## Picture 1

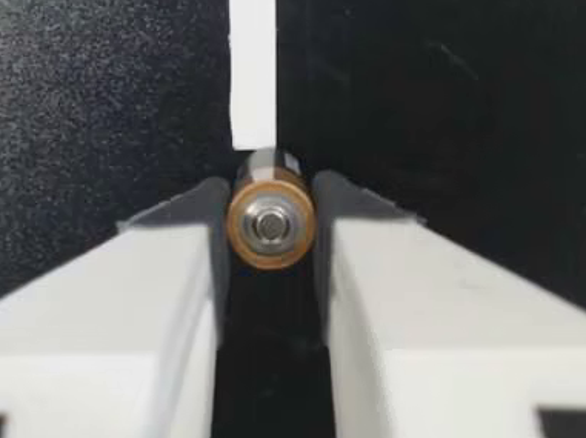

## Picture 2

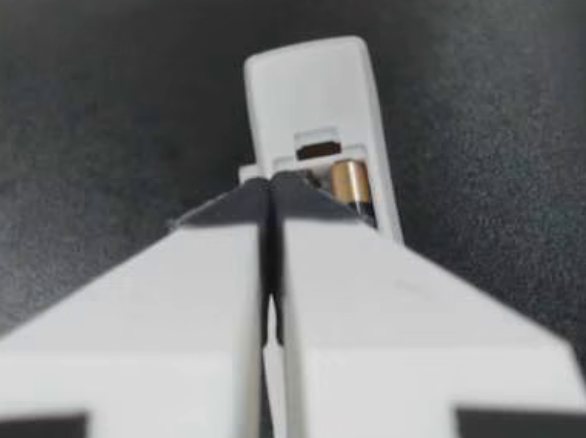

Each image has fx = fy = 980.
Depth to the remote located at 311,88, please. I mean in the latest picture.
Somewhere near 13.6 inches.
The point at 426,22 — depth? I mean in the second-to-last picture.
That's 7.5 inches.
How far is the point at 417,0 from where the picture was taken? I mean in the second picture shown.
15.2 inches, roughly.
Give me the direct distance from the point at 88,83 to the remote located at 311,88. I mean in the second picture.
3.9 inches or so.
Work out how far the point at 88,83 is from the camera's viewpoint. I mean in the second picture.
That's 15.4 inches.
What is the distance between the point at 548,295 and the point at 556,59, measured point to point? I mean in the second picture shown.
3.7 inches
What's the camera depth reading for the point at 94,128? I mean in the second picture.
I'd estimate 15.0 inches.
